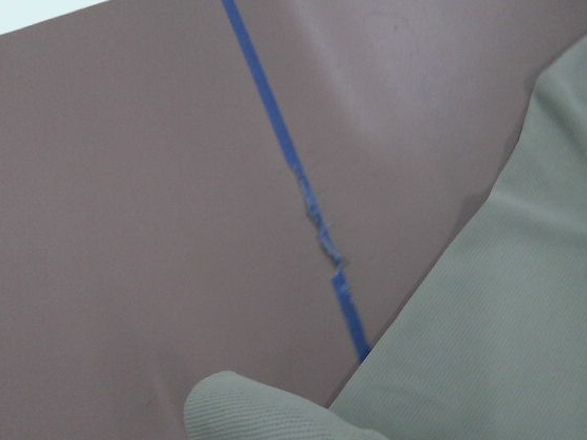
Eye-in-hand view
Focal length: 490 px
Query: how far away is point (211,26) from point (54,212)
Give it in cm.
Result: Best guess: 19.3 cm.
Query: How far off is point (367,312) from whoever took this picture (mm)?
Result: 333 mm from the camera.
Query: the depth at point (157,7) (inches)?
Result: 16.6 in, roughly.
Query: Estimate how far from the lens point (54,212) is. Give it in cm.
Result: 36.6 cm, roughly.
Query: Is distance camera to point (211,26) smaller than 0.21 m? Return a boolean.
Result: False
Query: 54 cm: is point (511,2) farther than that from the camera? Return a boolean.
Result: False
